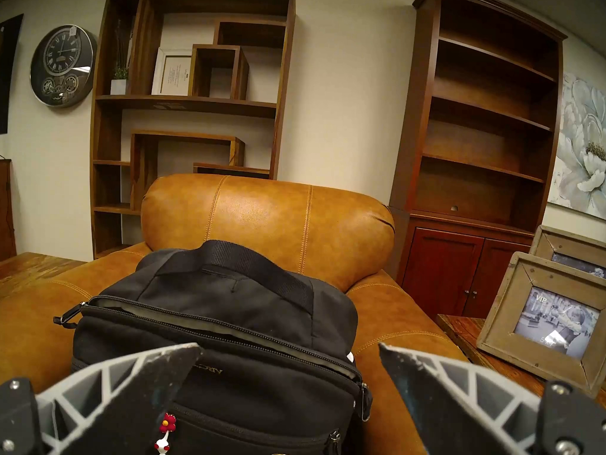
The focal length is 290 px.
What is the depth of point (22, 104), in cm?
167.1
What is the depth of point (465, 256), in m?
1.512
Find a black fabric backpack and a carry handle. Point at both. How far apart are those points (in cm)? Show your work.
Black fabric backpack: at (253, 428), depth ≈ 21.2 cm
Carry handle: at (224, 254), depth ≈ 23.6 cm
Gap across the image ≈ 13.7 cm
Depth gap = 23.6 - 21.2 = 2.4 cm
Total distance = sqrt(gap across the image^2 + depth gap^2) = sqrt(13.7^2 + 2.4^2) = 13.9 cm
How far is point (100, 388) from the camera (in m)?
0.069
